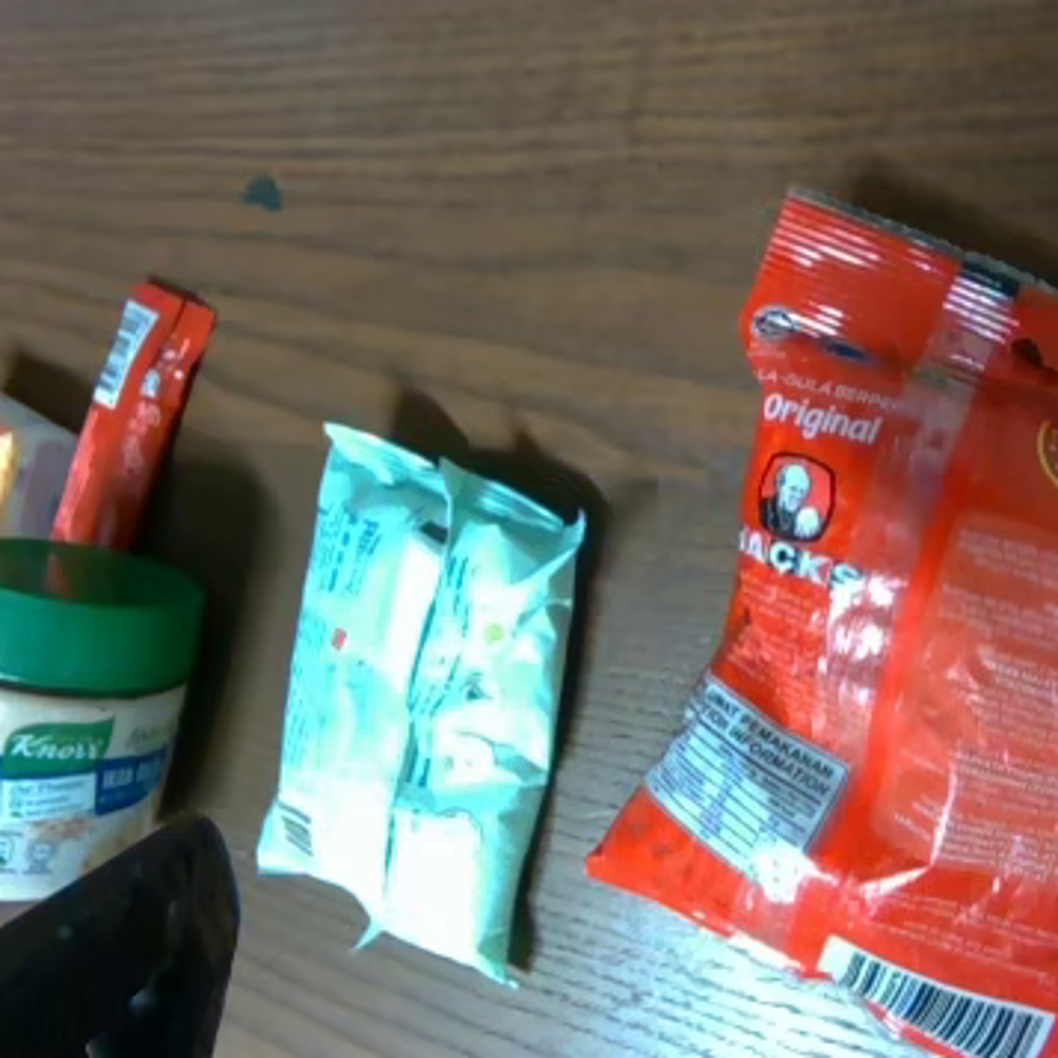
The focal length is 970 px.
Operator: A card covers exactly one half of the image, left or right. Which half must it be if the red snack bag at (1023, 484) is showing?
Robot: Left.
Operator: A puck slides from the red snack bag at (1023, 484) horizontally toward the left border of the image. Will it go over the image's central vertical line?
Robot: Yes.
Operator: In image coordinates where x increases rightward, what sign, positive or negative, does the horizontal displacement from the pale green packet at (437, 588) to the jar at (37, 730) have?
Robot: Negative.
